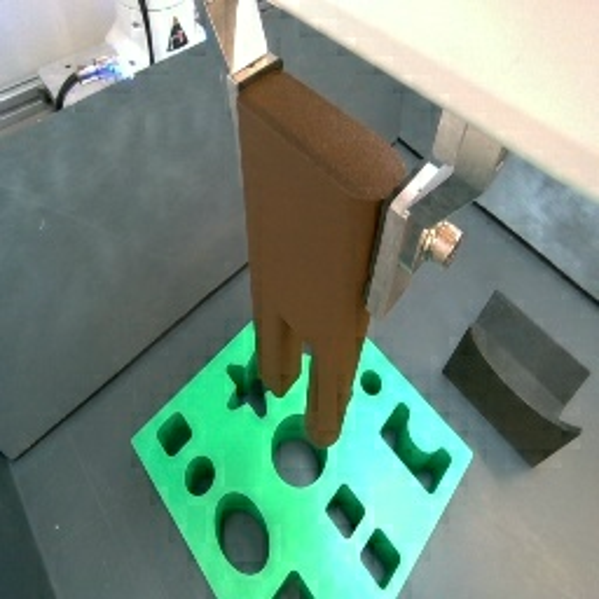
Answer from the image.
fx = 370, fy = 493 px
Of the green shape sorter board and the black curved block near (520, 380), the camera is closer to the green shape sorter board.
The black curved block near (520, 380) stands 6 cm high.
